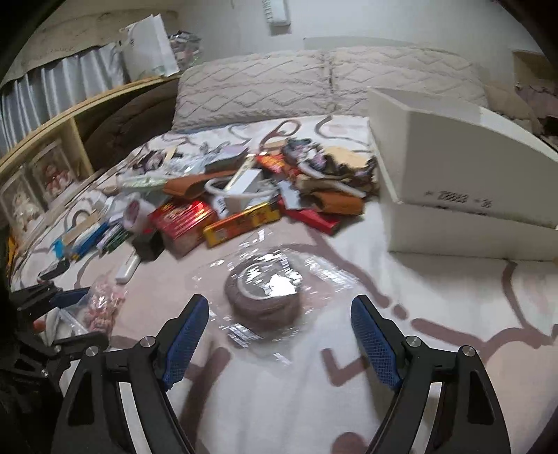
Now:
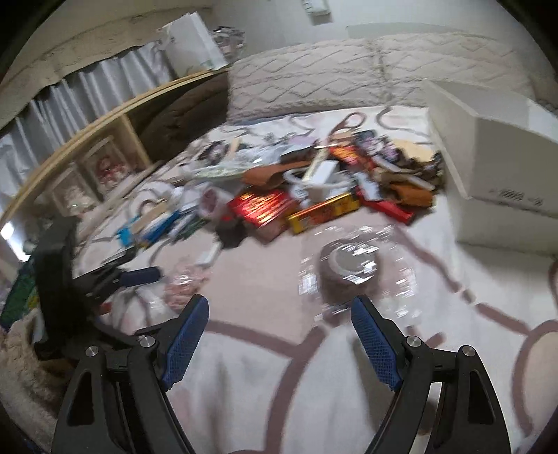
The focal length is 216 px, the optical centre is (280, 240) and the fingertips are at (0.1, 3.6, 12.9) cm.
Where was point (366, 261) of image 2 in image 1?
[277, 276]
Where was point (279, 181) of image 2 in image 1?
[200, 191]
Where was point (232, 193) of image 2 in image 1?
[154, 204]
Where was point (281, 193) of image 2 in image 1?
[199, 204]
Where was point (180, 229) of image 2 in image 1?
[106, 242]
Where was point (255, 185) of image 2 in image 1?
[175, 196]
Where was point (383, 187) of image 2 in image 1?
[304, 195]
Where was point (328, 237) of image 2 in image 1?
[240, 250]
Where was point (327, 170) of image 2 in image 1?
[248, 179]
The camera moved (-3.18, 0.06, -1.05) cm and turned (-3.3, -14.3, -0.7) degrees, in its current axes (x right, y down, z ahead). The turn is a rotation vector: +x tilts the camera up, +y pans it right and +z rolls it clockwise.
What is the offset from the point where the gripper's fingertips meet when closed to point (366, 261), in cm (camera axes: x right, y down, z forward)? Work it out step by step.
Same point in image 1: (277, 276)
Lens distortion: too large to triangulate
Depth by eye: about 14.9 cm
Right of the camera: about 6.2 cm
Down from the camera: about 1.5 cm
From the fingertips = (right, down, depth) - fingertips = (6.2, 1.5, 14.9) - (0.1, 3.6, 12.9) = (6.1, -2.1, 2.0) cm
Would closing now pinch that exact spot? no
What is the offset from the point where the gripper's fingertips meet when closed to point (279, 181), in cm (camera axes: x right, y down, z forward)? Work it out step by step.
Same point in image 1: (200, 191)
Lens distortion: too large to triangulate
Depth by eye: about 25.9 cm
Right of the camera: about -0.2 cm
Down from the camera: about -7.3 cm
From the fingertips = (right, down, depth) - fingertips = (-0.2, -7.3, 25.9) - (0.1, 3.6, 12.9) = (-0.3, -10.9, 13.0) cm
Would closing now pinch that exact spot? no
